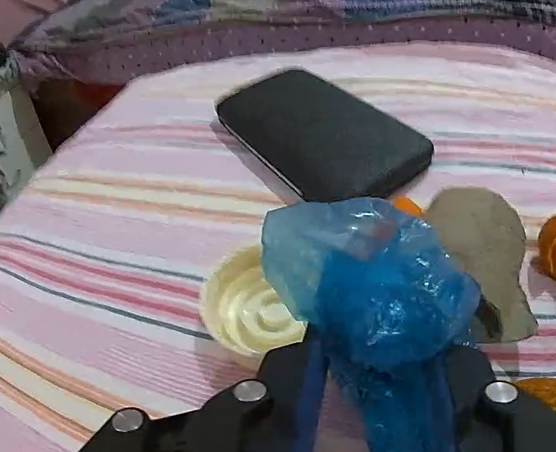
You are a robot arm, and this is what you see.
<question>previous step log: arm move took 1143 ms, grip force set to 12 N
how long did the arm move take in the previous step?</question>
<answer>1143 ms</answer>
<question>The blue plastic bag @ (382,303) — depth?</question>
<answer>9.3 centimetres</answer>
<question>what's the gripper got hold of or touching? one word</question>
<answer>bag</answer>
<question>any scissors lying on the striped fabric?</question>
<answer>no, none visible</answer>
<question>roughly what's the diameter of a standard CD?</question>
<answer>12 cm</answer>
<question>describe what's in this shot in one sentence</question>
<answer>A dark gripper is at a crumpled blue plastic bag over striped fabric, with a cream round lid, a black rounded slab, a grey-brown object and some orange items around it.</answer>
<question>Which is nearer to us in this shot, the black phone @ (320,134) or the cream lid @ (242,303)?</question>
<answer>the cream lid</answer>
